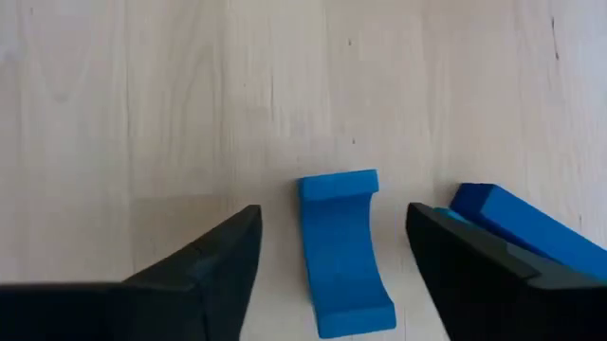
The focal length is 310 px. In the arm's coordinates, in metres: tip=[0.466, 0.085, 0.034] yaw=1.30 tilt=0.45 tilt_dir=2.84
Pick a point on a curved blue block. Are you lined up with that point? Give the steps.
Curved blue block: pixel (344, 250)
Going straight down, the gripper lands at: (325, 218)
Error right in the image ≈ 0.008 m
Error up in the image ≈ -0.012 m
Image right, in the arm's axes = (cos(yaw), sin(yaw)) = (cos(1.30), sin(1.30)) = (0.267, 0.964)
Image up, in the arm's axes = (-sin(yaw), cos(yaw)) = (-0.964, 0.267)
Move = error right × image right + error up × image up = 0.008 × (0.267, 0.964) + (-0.012) × (-0.964, 0.267) = (0.014, 0.005) m
New position = tip + move = (0.466, 0.085) + (0.014, 0.005) = (0.480, 0.090) m
Distance to move = √(0.014² + 0.005²) = 0.015 m
Lined up (within 0.02 m)? 0.015 < 0.02, so yes
